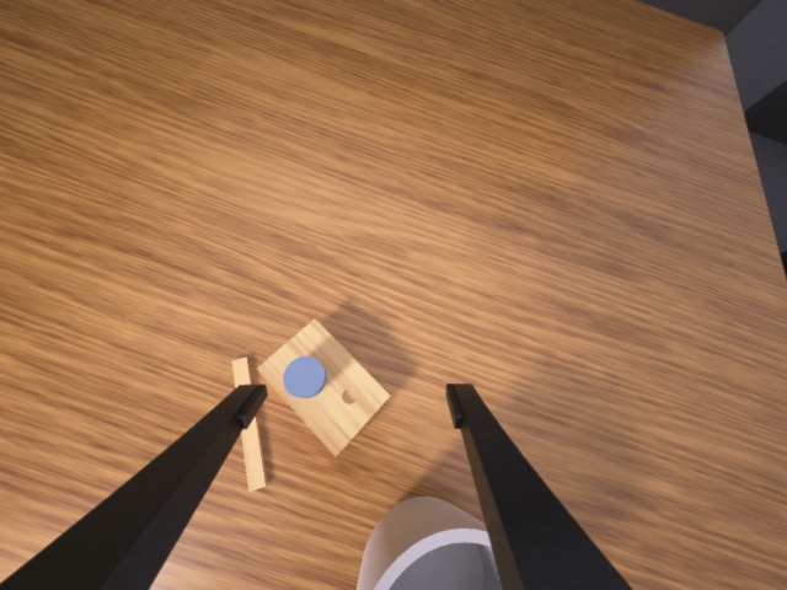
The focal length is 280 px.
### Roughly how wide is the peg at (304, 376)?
approximately 0.9 inches

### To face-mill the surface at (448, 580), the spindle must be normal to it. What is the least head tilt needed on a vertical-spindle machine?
approximately 0 deg

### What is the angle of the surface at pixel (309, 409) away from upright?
approximately 90 deg

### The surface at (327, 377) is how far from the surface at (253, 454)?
approximately 2.5 inches

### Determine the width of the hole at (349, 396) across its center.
approximately 0.4 inches

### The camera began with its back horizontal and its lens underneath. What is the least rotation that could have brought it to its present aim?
approximately 22 deg

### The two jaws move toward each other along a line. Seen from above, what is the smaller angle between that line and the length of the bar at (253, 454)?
approximately 72 deg

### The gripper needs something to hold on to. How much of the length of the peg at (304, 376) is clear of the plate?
approximately 0.6 inches

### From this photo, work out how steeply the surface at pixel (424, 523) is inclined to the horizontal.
approximately 86 deg

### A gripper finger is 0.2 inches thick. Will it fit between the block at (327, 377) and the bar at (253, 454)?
yes

